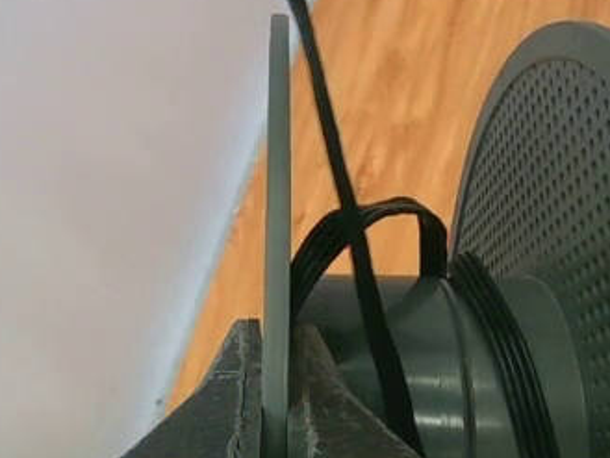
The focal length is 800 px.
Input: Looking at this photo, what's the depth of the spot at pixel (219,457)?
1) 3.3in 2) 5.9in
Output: 1
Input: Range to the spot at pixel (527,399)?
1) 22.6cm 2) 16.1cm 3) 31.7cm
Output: 2
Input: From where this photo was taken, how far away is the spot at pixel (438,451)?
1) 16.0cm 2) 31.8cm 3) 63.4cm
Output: 1
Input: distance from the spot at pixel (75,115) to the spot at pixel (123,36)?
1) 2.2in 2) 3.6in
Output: 2
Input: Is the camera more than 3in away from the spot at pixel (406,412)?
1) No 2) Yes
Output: 2
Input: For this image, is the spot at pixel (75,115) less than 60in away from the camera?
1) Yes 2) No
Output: 1
